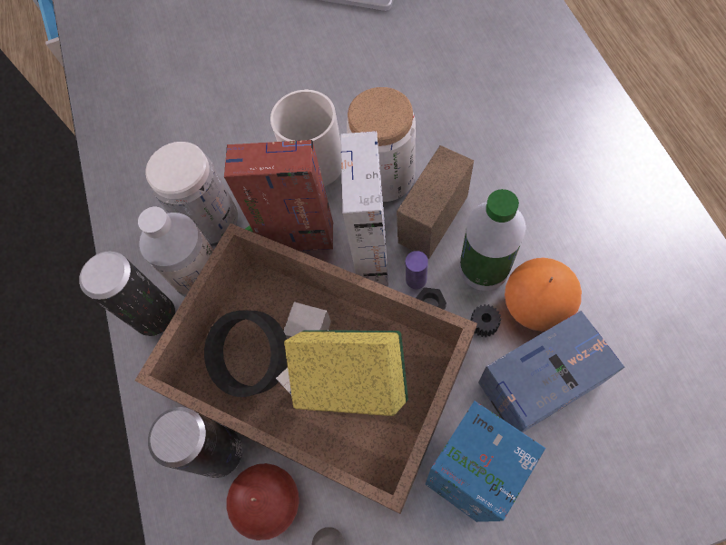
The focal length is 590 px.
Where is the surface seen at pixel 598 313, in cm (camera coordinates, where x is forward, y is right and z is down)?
(67.8, 27.2, 4.8)

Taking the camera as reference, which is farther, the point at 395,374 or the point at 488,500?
the point at 395,374

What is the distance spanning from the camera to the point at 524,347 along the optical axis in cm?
59.3

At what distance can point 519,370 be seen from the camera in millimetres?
584

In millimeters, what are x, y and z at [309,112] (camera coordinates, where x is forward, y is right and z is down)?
(747, -68, -204)

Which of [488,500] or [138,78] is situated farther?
[138,78]

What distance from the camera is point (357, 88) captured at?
2.733ft

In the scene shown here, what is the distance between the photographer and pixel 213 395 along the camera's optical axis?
0.671 meters

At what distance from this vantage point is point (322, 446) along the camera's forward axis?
2.098 ft

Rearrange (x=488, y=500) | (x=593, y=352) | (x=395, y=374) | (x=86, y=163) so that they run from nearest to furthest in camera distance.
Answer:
(x=488, y=500), (x=395, y=374), (x=593, y=352), (x=86, y=163)

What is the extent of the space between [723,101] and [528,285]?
153.7cm

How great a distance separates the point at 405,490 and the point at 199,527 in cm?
23.3

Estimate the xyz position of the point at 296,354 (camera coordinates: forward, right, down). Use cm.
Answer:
(57.1, -6.5, 8.0)

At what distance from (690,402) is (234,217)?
0.568 m

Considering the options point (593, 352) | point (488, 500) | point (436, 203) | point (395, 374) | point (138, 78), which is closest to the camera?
point (488, 500)

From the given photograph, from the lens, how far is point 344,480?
1.822ft

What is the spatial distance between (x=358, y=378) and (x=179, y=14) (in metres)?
0.683

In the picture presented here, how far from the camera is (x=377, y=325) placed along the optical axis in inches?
27.13

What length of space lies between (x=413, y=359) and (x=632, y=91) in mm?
1506

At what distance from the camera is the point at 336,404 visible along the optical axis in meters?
0.562

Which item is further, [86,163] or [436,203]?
[86,163]

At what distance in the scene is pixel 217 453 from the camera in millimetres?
565

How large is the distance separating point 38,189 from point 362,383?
3.313ft
